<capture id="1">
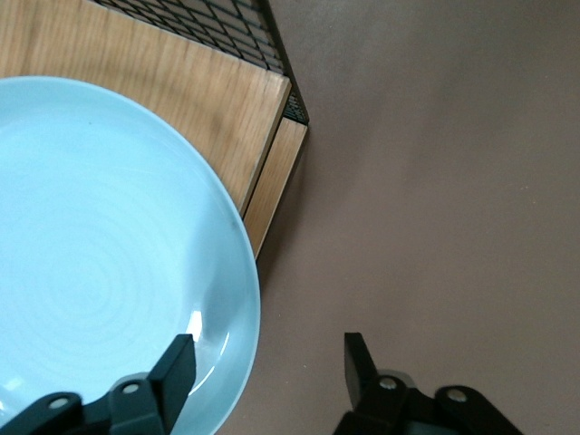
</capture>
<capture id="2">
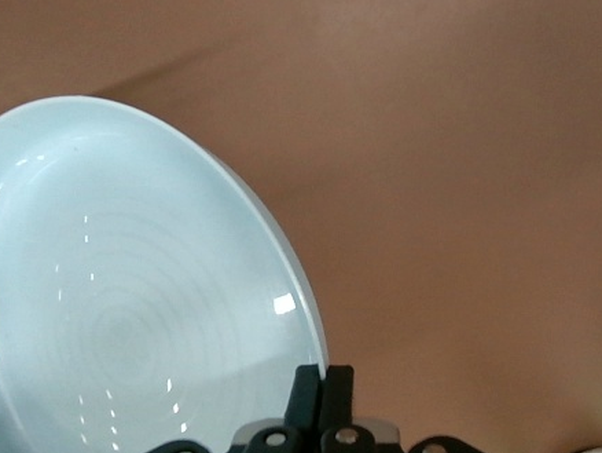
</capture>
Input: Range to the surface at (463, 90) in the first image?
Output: approx. 29.1 cm
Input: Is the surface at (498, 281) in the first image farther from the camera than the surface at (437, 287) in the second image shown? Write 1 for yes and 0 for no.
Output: 0
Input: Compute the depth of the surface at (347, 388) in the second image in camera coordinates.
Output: approx. 14.5 cm
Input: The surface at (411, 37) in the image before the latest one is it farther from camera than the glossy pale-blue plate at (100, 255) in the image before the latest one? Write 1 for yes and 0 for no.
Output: 1
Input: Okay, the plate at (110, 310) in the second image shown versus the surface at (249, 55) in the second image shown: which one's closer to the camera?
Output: the plate at (110, 310) in the second image shown
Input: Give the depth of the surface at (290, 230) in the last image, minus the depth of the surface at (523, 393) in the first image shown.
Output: 27.0 cm
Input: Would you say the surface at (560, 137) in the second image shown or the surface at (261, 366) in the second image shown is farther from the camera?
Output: the surface at (560, 137) in the second image shown
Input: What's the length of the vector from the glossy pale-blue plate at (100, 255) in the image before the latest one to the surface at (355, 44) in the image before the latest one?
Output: approx. 25.5 cm
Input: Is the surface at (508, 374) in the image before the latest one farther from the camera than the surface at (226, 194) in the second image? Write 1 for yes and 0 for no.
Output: 1
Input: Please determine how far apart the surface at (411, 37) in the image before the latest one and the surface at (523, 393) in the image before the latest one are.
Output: approx. 33.4 cm
